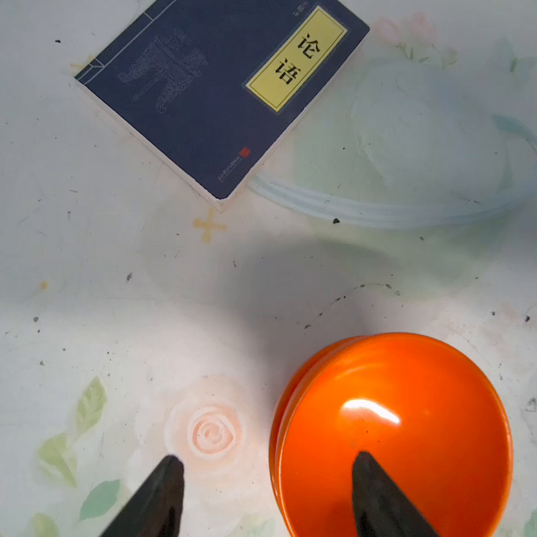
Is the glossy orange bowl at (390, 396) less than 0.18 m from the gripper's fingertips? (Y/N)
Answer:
Y
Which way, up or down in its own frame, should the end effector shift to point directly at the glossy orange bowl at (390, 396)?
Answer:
down
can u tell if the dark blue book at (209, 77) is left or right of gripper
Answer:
left
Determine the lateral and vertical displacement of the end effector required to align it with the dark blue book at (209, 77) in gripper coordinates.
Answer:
42 mm left; 114 mm up
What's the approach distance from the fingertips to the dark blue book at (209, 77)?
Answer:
about 190 mm
